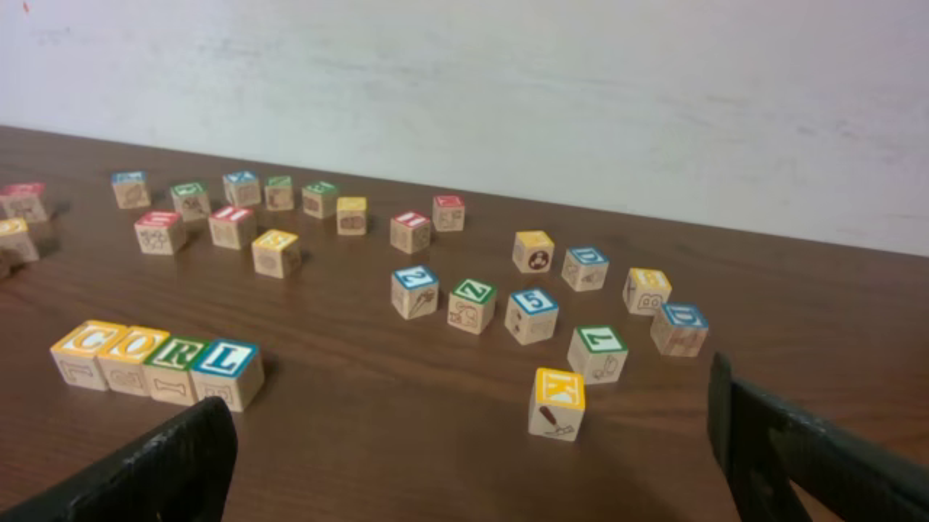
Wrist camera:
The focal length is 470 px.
Is it a move to the right to line the TCP up with the yellow block near column 559, row 384? (yes/no)
Yes.
Left or right: which way must the jaws travel to line up with the blue-faced cube near column 678, row 325?
Right.
Estimate how much forward motion is left before the fingertips draw even with the yellow block near column 559, row 384. Use meters.
Roughly 0.167 m.
The blue-faced cube near column 678, row 325: how far in front of the fingers, along the direction the hand points? Use meters.
Roughly 0.238 m.
